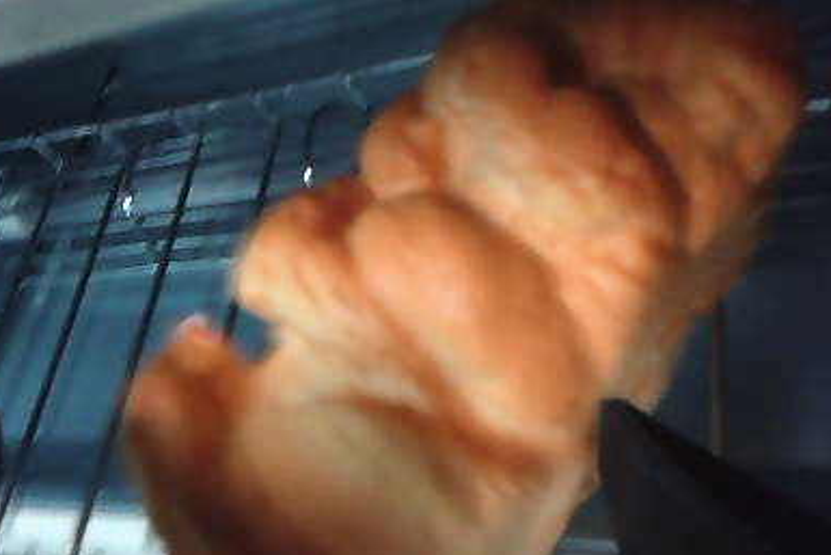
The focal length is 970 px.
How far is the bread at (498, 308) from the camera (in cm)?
12.1
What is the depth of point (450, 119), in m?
0.123
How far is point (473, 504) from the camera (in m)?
0.117
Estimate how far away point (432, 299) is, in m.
0.114
